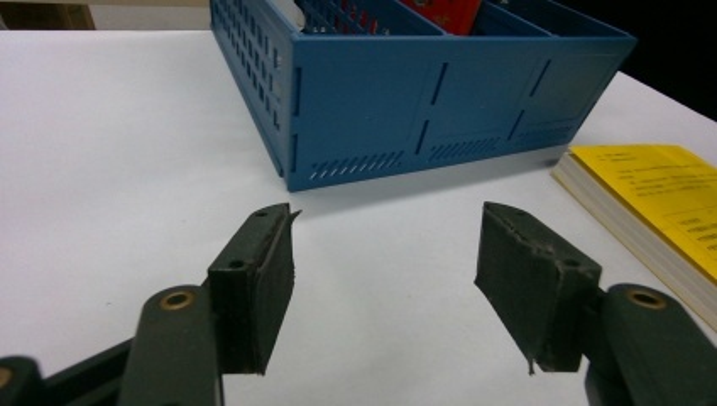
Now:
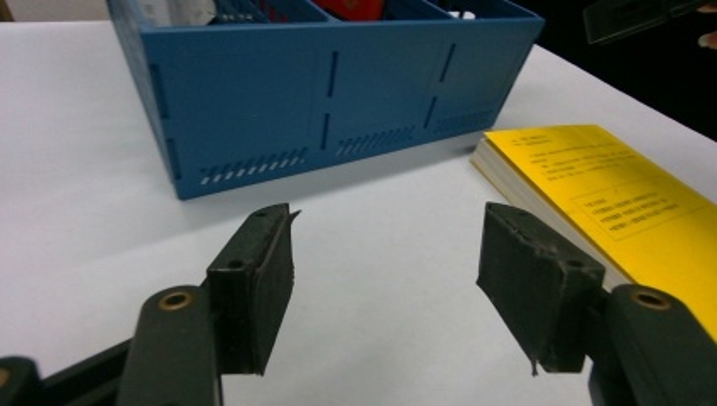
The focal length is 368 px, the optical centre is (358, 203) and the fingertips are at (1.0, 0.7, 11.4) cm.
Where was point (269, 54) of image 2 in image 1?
[390, 63]
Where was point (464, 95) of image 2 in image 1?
[549, 110]
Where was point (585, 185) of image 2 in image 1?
[677, 203]
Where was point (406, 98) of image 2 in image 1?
[497, 110]
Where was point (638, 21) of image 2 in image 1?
out of view
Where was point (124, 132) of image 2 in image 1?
[232, 129]
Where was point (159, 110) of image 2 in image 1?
[292, 108]
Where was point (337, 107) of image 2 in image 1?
[436, 115]
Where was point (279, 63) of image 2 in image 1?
[397, 71]
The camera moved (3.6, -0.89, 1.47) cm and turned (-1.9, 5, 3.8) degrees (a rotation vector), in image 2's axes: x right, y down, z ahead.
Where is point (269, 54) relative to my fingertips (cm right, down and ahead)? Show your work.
In image 1: (390, 63)
Lens distortion: small
With the camera's turn undone = (390, 63) rotated by (1.9, -5, -3.8) degrees = (348, 48)
Shift in x = 348 − 269 = 79 px
Pixels from centre = 348 − 358 = -10 px
Depth = (focal length × move right − pixels from centre × move ahead) ÷ shift = (368 × 3.6 − (-10) × 1.47) ÷ 79 = (1324.8 − (-14.7)) ÷ 79 = 1339.5 ÷ 79 = 17.0 cm
Right of the camera = (x − centre x) × depth ÷ focal length = (269 − 358) × 17.0 ÷ 368 = -4.1 cm
Down from the camera = (y − centre y) × depth ÷ focal length = (54 − 203) × 17.0 ÷ 368 = -6.9 cm
Offset = (right, down, depth) − fingertips = (-4.1, -6.9, 17.0) − (1.0, 0.7, 11.4) = (-5.1, -7.6, 5.6) cm
Would closing now pinch that exact spot? no
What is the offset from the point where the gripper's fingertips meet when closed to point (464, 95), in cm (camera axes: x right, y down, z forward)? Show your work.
In image 1: (549, 110)
Lens distortion: small
With the camera's turn undone = (549, 110) rotated by (1.9, -5, -3.8) degrees = (505, 90)
Shift in x = 505 − 464 = 41 px
Pixels from centre = 505 − 358 = 147 px
Depth = (focal length × move right − pixels from centre × move ahead) ÷ shift = (368 × 3.6 − 147 × 1.47) ÷ 41 = (1324.8 − 216.09) ÷ 41 = 1108.71 ÷ 41 = 27.0 cm
Right of the camera = (x − centre x) × depth ÷ focal length = (464 − 358) × 27.0 ÷ 368 = 7.8 cm
Down from the camera = (y − centre y) × depth ÷ focal length = (95 − 203) × 27.0 ÷ 368 = -7.9 cm
Offset = (right, down, depth) − fingertips = (7.8, -7.9, 27.0) − (1.0, 0.7, 11.4) = (6.8, -8.6, 15.6) cm
Would closing now pinch that exact spot? no
